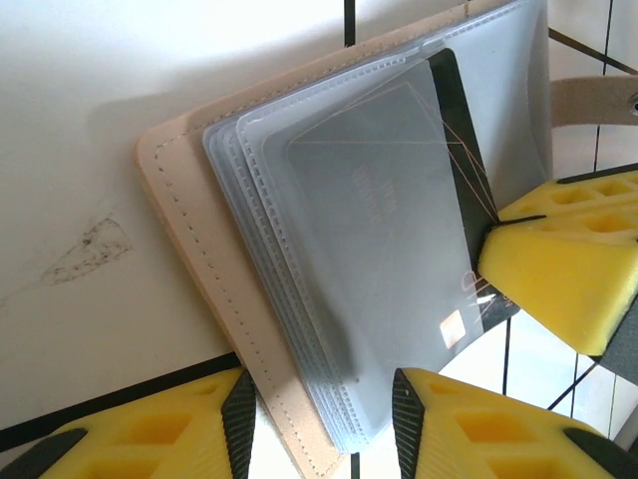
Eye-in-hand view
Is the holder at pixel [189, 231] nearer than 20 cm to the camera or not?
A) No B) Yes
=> B
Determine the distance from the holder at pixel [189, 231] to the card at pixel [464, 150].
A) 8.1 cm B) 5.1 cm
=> A
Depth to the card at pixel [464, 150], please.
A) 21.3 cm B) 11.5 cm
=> B
